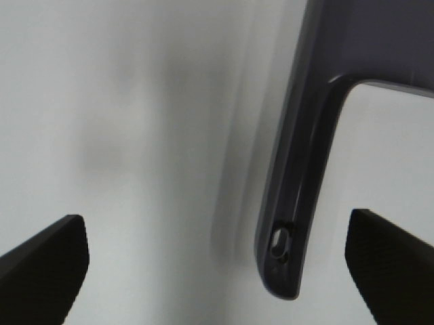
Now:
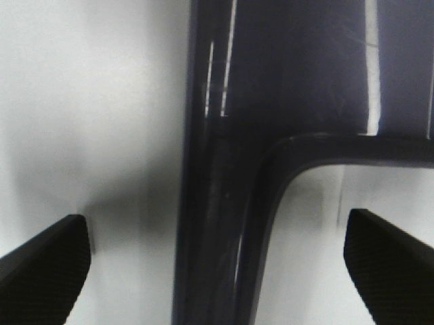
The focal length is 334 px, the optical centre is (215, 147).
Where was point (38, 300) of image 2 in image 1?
on the gripper
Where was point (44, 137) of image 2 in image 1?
[198, 70]
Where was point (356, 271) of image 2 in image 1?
on the gripper
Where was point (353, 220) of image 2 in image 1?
on the gripper
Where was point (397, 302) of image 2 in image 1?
on the gripper
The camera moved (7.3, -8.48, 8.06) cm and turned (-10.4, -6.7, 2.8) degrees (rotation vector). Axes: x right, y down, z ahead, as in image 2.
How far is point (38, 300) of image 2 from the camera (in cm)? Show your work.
Match in image 1: it moves with the camera, so can't triangulate
Depth ≈ 8.3 cm
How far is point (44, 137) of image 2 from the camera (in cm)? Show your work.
Match in image 1: (198, 70)
Lens distortion: small
Without the rotation = (198, 70) rotated by (10.4, 6.7, -2.8) degrees = (232, 3)
Disparity in x = 232 - 44 = 188 px
Pixels from centre = 232 - 215 = 17 px
Depth = (focal length · move right - pixels from centre · move ahead) / disparity = (334 · 7.3 - 17 · 8.06) / 188 = (2438.2 - 137.02) / 188 = 2301.18 / 188 = 12.2 cm
